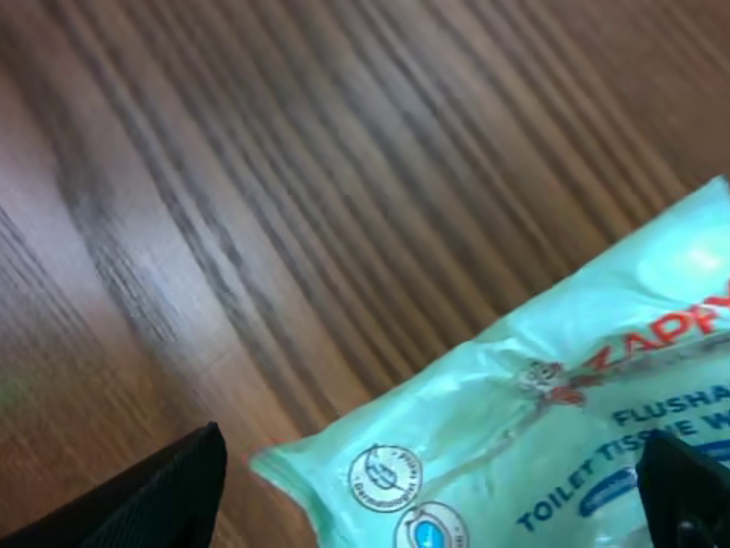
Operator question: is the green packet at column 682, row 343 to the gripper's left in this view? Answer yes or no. no
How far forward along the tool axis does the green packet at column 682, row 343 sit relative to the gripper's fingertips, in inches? 1.0 inches
